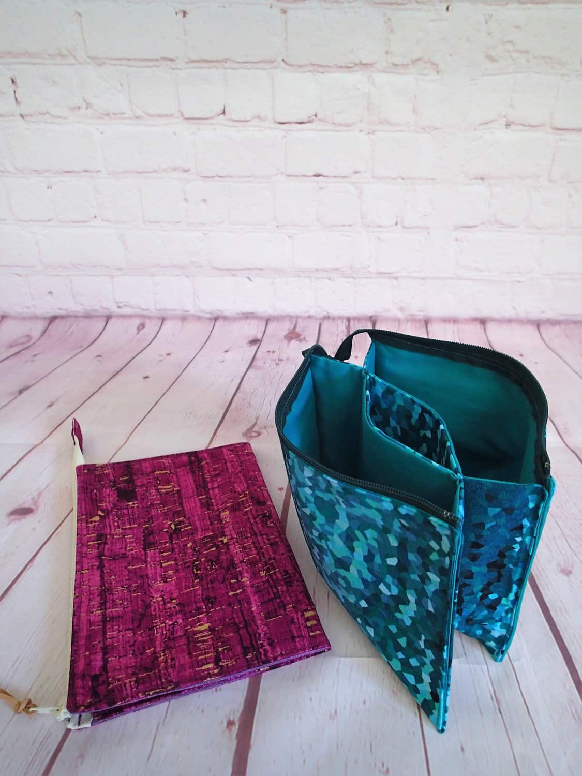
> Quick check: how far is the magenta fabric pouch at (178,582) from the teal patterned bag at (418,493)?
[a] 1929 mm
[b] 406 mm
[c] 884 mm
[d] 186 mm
[d] 186 mm
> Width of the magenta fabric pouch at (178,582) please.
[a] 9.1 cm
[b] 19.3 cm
[b] 19.3 cm
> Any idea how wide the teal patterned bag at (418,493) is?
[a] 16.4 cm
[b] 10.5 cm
[a] 16.4 cm
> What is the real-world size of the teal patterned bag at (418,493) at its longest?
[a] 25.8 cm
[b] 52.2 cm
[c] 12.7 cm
[a] 25.8 cm
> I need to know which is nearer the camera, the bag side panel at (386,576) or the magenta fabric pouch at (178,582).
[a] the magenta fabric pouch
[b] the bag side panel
[b] the bag side panel
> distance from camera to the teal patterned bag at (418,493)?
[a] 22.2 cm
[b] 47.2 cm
[b] 47.2 cm
